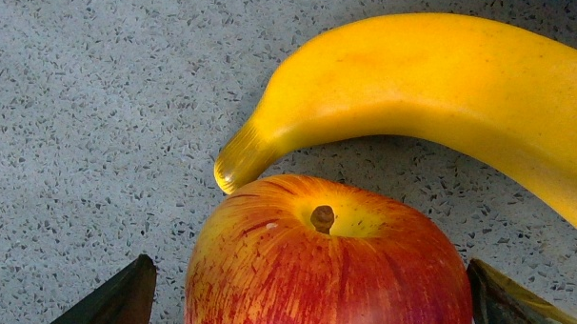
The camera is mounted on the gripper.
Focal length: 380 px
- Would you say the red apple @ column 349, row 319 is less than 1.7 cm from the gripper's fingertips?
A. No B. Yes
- A. No
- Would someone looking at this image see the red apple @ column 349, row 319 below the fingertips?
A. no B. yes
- B. yes
